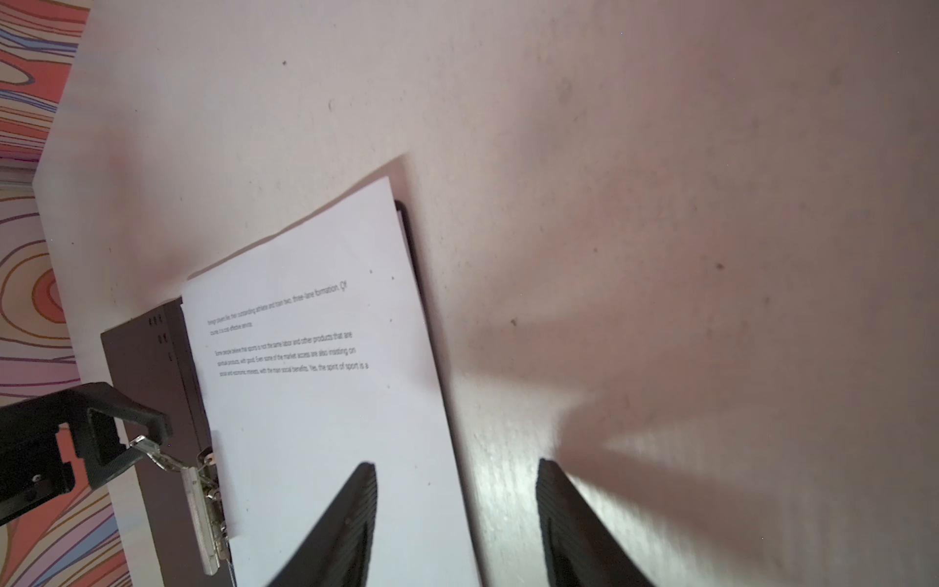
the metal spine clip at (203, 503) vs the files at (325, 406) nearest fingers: the files
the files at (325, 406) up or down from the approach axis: down
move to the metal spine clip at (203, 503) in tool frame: 171 mm left, 137 mm down and 81 mm forward
